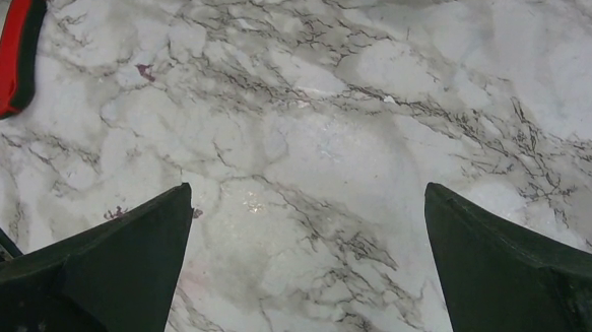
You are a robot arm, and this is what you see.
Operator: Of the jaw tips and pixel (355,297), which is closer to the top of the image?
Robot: the jaw tips
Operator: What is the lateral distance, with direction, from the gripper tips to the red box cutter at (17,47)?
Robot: 11.8 inches left
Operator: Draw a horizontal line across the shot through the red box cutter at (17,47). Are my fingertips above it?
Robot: no
